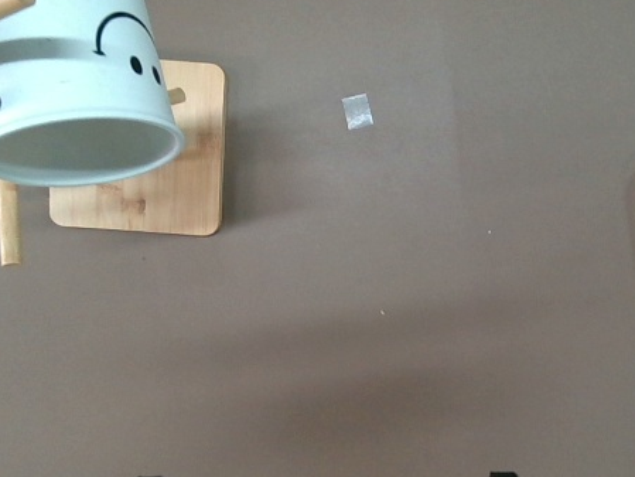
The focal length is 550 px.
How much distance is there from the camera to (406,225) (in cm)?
53.5

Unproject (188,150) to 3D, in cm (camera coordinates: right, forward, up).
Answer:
(-12.0, 53.5, 8.1)

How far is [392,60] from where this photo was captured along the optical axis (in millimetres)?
530

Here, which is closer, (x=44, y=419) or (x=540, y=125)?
(x=540, y=125)

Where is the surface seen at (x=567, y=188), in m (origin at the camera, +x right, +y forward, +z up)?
(0.246, 0.523, 0.049)

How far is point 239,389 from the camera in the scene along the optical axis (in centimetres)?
55.2

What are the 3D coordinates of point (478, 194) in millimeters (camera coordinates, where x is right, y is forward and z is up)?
(158, 529, 43)

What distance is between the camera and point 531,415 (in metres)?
0.534

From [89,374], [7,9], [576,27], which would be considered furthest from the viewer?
[89,374]

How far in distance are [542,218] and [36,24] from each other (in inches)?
17.47

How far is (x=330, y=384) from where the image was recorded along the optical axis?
0.546m

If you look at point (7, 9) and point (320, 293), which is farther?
point (320, 293)

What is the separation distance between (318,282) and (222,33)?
0.253 m

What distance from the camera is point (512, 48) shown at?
0.523 m

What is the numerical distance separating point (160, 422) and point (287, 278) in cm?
19.8

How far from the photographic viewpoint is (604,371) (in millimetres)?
527

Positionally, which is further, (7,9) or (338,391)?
(338,391)

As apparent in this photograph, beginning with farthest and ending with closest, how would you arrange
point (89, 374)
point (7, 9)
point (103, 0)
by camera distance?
point (89, 374)
point (103, 0)
point (7, 9)

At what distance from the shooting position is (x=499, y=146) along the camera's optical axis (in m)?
0.526

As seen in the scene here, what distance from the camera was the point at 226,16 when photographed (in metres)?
0.539

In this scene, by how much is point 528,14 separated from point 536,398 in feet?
1.237

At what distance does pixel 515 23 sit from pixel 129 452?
22.51 inches

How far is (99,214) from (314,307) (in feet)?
0.735
